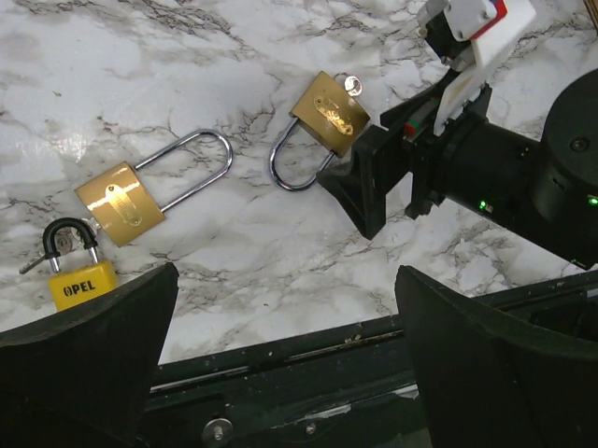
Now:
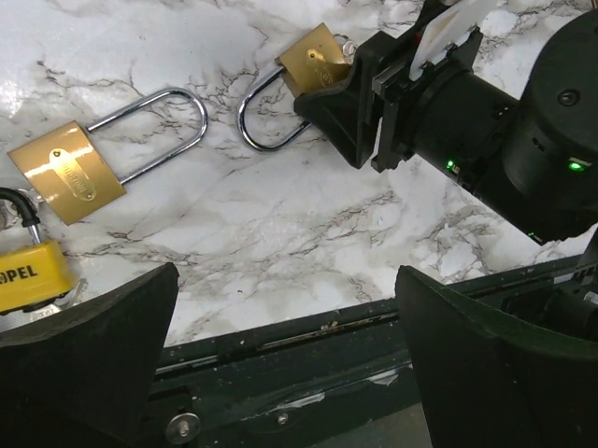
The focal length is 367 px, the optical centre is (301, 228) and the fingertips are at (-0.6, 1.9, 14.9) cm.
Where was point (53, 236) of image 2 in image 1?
[107, 257]
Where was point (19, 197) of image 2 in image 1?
[82, 225]
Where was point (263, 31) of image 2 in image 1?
[277, 76]
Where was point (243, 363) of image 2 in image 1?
[271, 373]
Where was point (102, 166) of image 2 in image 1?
[146, 197]
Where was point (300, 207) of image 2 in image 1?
[318, 227]
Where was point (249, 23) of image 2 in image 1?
[265, 72]
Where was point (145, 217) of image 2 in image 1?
[181, 240]
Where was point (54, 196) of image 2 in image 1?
[109, 223]
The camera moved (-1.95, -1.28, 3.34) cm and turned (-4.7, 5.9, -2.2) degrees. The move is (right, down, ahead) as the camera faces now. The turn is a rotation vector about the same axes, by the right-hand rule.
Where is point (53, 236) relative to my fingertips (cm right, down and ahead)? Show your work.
Same point in image 1: (107, 257)
Lens distortion: small
Without the rotation = (107, 257) rotated by (4.7, -5.9, 2.2) degrees = (56, 219)
Disparity in y = 219 - 236 = -17 px
Pixels from centre = 219 - 228 = -9 px
Depth = (focal length * move down - pixels from centre * move ahead) / disparity = (367 * (-1.28) - (-9) * 3.34) / (-17) = (-469.76 - (-30.06)) / (-17) = -439.7 / (-17) = 25.9 cm
Right of the camera ~ -17.7 cm
Down from the camera ~ 0.6 cm
From the fingertips = (right, down, depth) - fingertips = (-17.7, 0.6, 25.9) - (-0.6, 1.9, 14.9) = (-17.1, -1.3, 11.0) cm
Would the fingertips close on that exact spot? no
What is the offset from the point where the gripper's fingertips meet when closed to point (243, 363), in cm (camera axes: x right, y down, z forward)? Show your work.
Same point in image 1: (271, 373)
Lens distortion: small
Without the rotation = (271, 373) rotated by (4.7, -5.9, 2.2) degrees = (229, 339)
Disparity in y = 339 - 363 = -24 px
Pixels from centre = 339 - 228 = 111 px
Depth = (focal length * move down - pixels from centre * move ahead) / disparity = (367 * (-1.28) - 111 * 3.34) / (-24) = (-469.76 - 370.74) / (-24) = -840.5 / (-24) = 35.0 cm
Right of the camera = (x - centre x) * depth / focal length = (243 - 301) * 35.0 / 367 = -5.5 cm
Down from the camera = (y - centre y) * depth / focal length = (363 - 228) * 35.0 / 367 = 12.9 cm
From the fingertips = (right, down, depth) - fingertips = (-5.5, 12.9, 35.0) - (-0.6, 1.9, 14.9) = (-4.9, 11.0, 20.1) cm
Would the fingertips close on that exact spot? no
